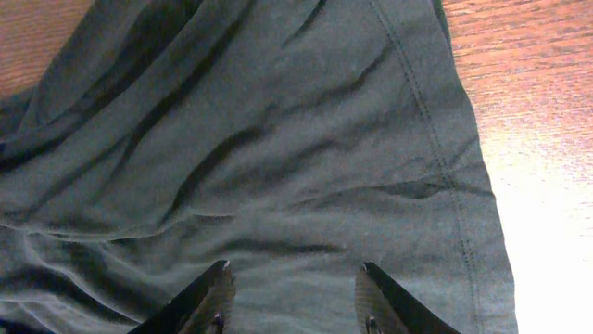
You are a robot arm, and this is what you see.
The distance of the spot at [296, 58] from the stitched hem at [435, 139] is about 0.090 meters.
The z-distance from the camera to the stitched hem at [435, 139] is 0.168 meters.
From where the picture was taken, the spot at [74, 115] is about 0.208 meters away.
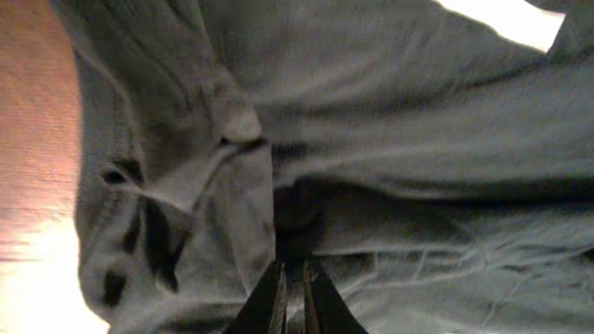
The distance of the spot at [329, 315] from the spot at [173, 272] is about 0.121 meters.
The z-distance from the camera to the spot at [136, 88] is 0.133 meters.
From where the picture was taken, the spot at [329, 315] is about 0.060 meters away.
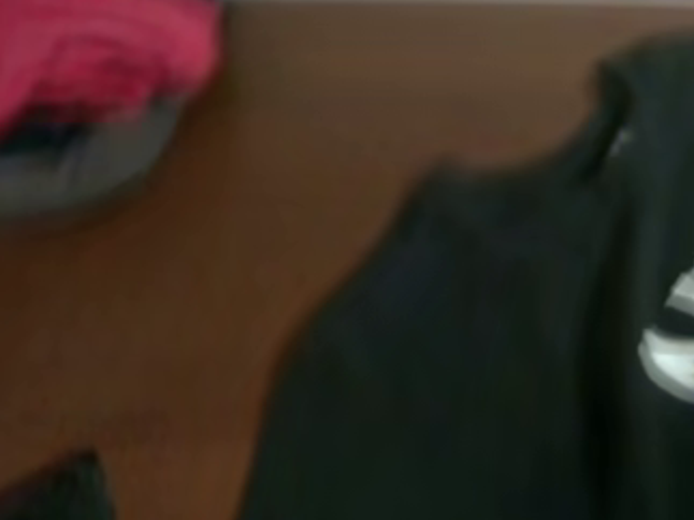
The distance of the dark cloth at [495, 383] from the spot at [16, 430] is about 0.196 meters.
The z-distance from the camera to the dark cloth at [495, 383] is 0.303 meters.
From where the picture was taken, the spot at [16, 430] is about 0.302 meters away.
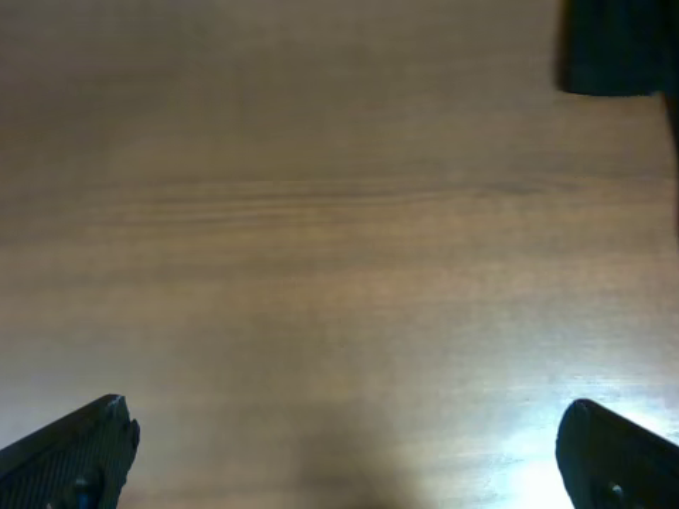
The distance of the spot at [477, 47] from the spot at [415, 381] is about 0.341 meters.
The z-distance from the camera to the spot at [477, 47] is 0.467 meters.
From where the picture was taken, the spot at [169, 214] is about 0.456 meters away.
